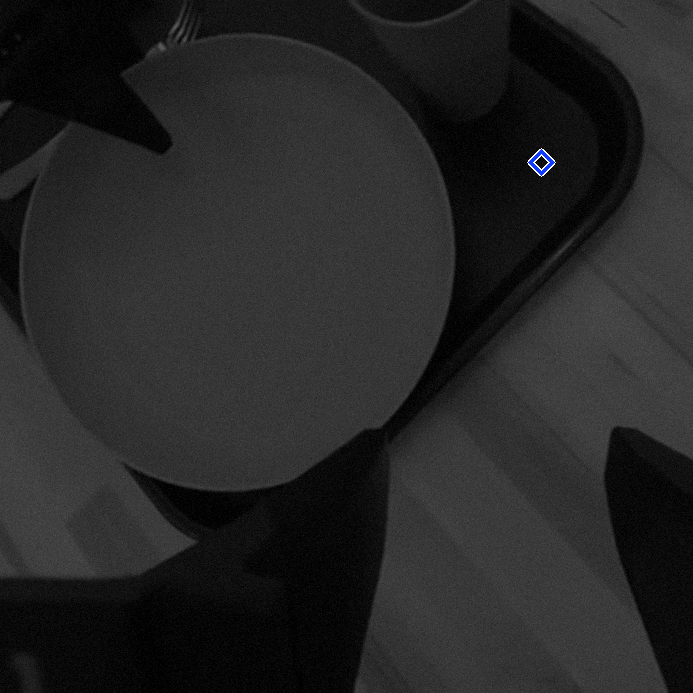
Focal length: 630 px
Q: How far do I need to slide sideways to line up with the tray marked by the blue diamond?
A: 49 millimeters right to line up with the tray marked by the blue diamond.
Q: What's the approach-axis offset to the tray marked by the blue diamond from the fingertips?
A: Around 290 millimeters to go.
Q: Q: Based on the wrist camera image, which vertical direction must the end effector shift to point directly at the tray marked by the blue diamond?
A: Shift up, then it points at the tray marked by the blue diamond.
